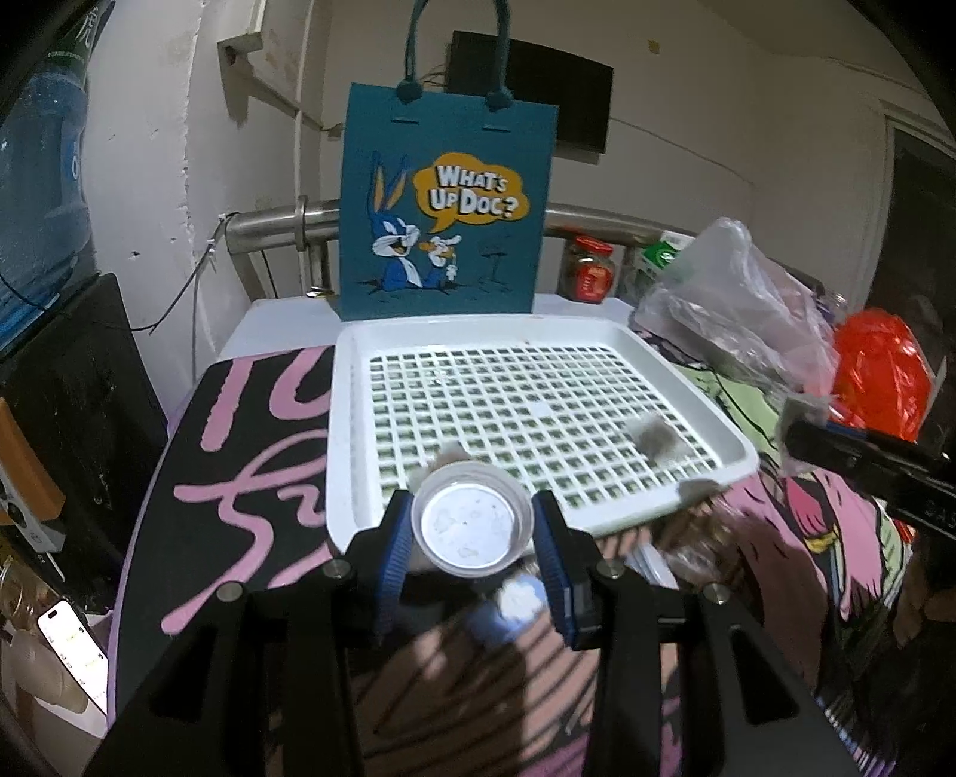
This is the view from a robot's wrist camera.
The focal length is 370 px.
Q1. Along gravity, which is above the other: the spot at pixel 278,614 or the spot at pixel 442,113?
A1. The spot at pixel 442,113

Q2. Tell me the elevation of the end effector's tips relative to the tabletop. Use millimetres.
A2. About 81mm

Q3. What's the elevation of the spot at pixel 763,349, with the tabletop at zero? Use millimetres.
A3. About 58mm

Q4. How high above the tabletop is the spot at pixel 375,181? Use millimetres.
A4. About 166mm

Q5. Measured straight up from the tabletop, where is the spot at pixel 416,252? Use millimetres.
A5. About 76mm

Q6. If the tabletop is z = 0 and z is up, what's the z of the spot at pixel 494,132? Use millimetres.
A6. About 237mm

